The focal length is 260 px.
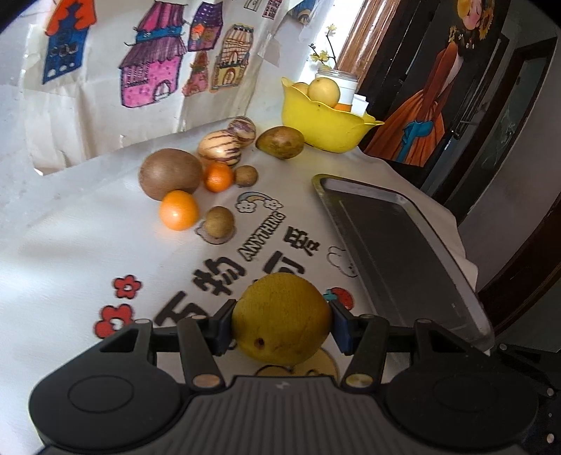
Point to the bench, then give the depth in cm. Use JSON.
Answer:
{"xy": [87, 245], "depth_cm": 16.4}

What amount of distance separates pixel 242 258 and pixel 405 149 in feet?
3.538

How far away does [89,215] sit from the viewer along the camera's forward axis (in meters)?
0.184

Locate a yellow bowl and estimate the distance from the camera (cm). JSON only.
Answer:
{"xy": [322, 130], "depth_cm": 43.2}

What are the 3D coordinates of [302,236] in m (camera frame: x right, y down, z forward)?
(0.021, -0.008, 0.272)

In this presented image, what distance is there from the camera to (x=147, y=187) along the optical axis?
0.204 metres

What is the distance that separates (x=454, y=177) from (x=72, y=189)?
2.596 m

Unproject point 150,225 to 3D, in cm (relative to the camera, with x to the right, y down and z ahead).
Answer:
(-11.6, -1.5, 20.6)

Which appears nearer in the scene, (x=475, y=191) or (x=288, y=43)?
(x=288, y=43)

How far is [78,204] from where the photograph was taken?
0.606 ft

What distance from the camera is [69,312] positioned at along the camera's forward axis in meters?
0.124

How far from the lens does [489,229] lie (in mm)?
1104

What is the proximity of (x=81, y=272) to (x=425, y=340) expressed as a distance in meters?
0.209

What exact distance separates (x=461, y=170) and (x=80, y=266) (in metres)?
2.592

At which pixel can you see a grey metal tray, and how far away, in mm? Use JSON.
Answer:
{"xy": [403, 252], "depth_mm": 321}

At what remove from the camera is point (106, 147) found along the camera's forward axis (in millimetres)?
184

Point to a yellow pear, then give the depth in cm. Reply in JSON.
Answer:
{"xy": [281, 315], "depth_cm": 11.2}

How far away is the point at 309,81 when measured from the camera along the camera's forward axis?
1.690 feet

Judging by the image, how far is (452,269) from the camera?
32.2cm

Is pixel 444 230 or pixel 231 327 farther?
pixel 444 230
